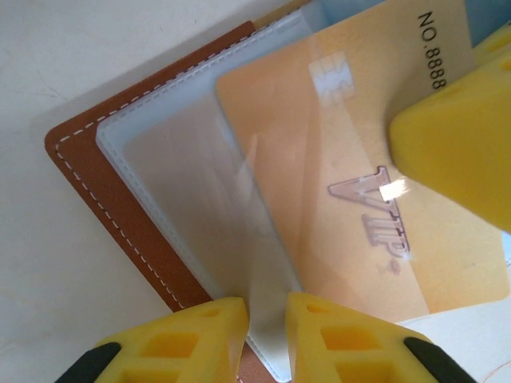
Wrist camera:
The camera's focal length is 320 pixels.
TCP aim correction toward the gold card seen at (x=319, y=183) ... Right 2 cm; up 4 cm.
left-right and up-down from the gripper's centerline to the card holder seen at (x=104, y=183) ... Left 4 cm; up 4 cm.
